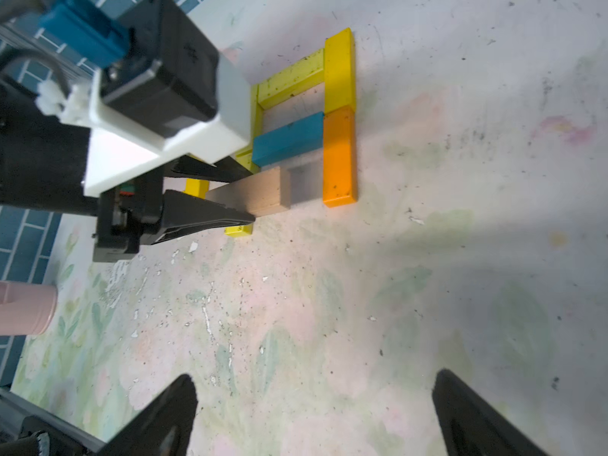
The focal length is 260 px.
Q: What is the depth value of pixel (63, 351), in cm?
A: 43.9 cm
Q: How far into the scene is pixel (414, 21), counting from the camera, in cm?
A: 25.0 cm
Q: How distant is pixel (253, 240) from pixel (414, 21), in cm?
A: 25.7 cm
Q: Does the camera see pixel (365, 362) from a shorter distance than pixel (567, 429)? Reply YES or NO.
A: NO
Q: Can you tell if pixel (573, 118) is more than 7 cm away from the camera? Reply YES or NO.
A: YES
